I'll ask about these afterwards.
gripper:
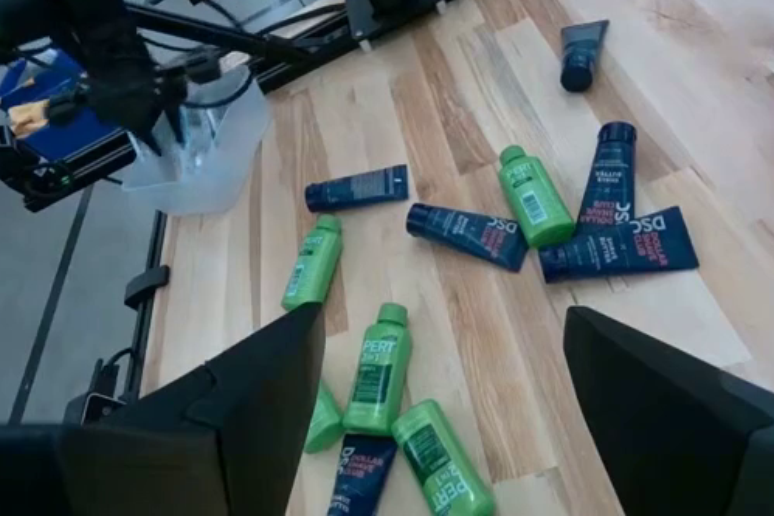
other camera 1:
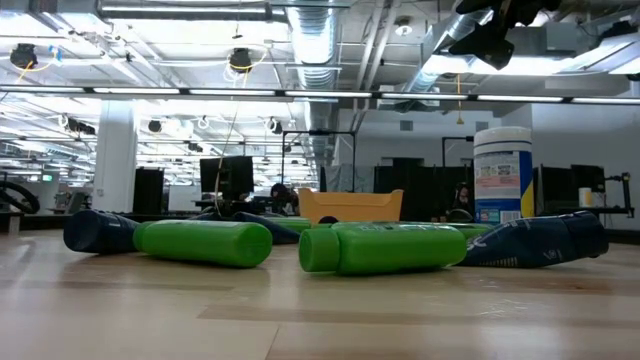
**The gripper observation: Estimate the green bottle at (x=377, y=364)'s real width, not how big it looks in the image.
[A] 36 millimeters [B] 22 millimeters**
A

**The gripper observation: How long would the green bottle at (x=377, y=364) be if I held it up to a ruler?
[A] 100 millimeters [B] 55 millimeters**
A

